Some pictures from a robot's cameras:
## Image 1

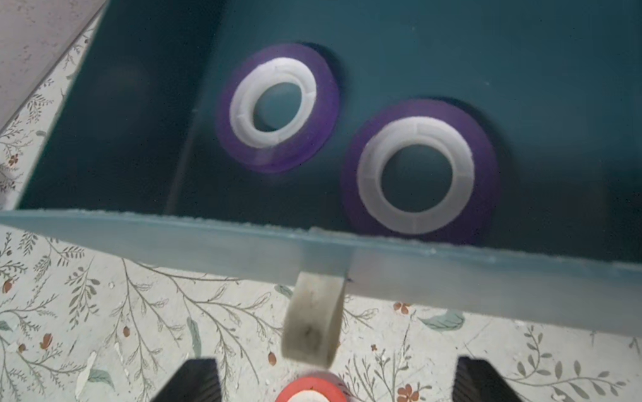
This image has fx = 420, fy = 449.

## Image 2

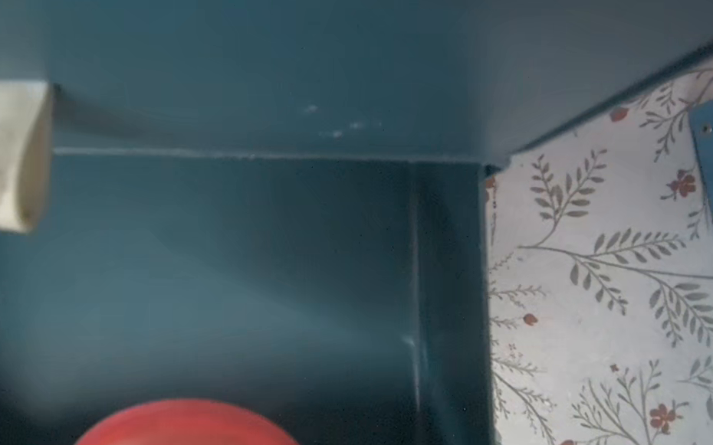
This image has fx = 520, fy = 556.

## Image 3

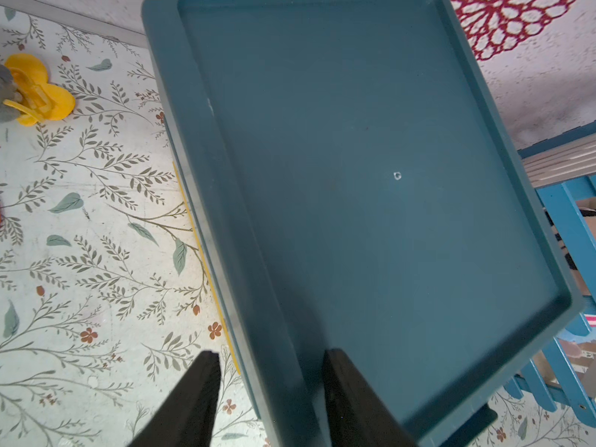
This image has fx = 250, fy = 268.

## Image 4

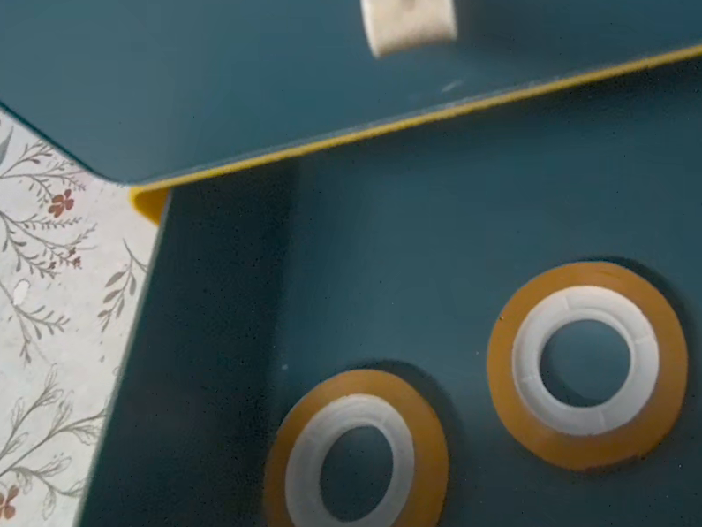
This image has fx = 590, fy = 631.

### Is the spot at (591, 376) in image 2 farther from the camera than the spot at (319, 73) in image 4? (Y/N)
Y.

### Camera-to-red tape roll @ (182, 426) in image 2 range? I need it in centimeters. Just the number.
8.7

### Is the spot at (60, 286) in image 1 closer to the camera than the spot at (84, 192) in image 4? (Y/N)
N.

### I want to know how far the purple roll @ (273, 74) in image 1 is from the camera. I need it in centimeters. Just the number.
17.0

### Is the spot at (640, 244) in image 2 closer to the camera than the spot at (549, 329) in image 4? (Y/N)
N.

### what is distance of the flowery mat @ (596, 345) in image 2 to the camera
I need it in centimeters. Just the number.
28.2

